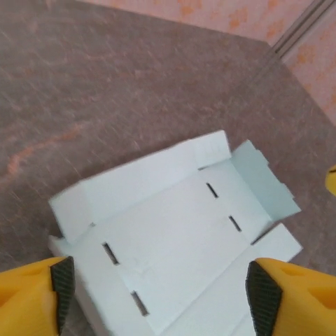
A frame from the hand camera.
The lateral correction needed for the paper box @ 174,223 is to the right.
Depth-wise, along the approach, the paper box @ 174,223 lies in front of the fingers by 0.151 m.
